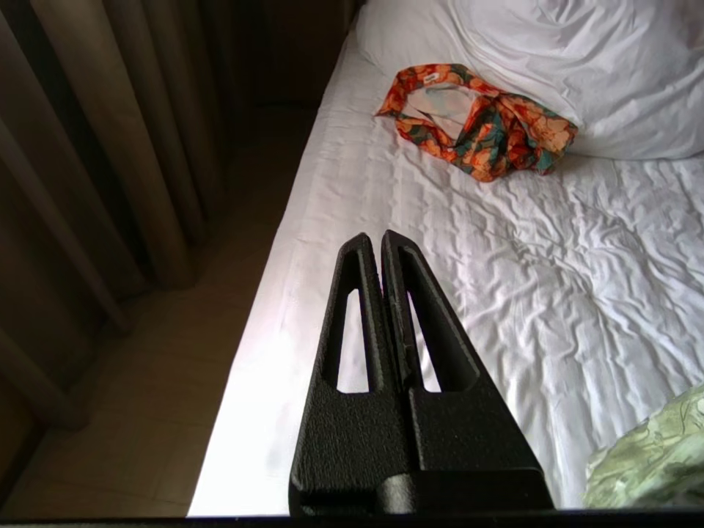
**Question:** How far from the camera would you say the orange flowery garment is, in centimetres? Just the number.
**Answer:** 103.3

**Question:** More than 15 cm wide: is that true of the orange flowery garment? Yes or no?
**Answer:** Yes

